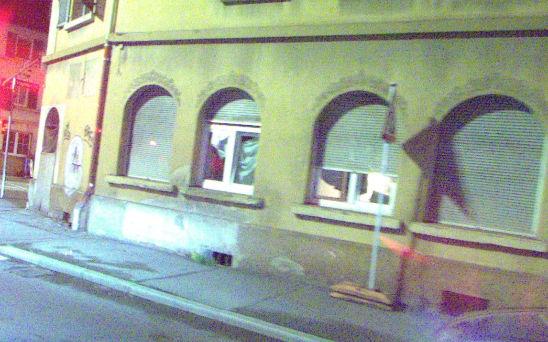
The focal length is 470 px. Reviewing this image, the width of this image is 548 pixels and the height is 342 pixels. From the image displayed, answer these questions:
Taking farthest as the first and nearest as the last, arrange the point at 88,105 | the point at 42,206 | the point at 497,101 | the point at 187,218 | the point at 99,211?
the point at 42,206, the point at 88,105, the point at 99,211, the point at 187,218, the point at 497,101

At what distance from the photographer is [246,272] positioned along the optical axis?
766cm

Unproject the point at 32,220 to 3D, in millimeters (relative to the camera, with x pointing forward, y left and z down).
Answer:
(10590, 5617, 1106)

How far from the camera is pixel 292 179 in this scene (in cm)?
773

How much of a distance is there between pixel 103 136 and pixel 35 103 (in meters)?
25.8

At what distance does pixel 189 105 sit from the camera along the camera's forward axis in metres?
8.66

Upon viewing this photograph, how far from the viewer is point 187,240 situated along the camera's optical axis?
8.41 meters

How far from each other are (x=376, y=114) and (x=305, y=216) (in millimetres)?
1884

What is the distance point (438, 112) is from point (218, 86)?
3719mm

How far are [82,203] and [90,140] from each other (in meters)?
1.32

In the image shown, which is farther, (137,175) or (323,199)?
(137,175)

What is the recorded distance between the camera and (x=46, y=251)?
728cm

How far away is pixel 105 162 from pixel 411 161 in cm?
595

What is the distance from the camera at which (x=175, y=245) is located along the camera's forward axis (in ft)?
28.0

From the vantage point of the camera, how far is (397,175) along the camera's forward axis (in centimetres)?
728

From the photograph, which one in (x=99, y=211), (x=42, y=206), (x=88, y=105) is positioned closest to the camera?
(x=99, y=211)

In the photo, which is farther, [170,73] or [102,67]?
[102,67]

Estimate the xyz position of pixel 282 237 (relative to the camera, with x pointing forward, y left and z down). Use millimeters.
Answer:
(7689, -133, 1044)

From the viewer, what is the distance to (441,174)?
7.04 m

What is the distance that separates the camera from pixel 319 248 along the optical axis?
7.42 m

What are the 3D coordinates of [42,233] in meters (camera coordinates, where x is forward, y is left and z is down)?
(9.07, 4.62, 1.20)

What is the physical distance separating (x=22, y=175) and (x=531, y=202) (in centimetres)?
3201
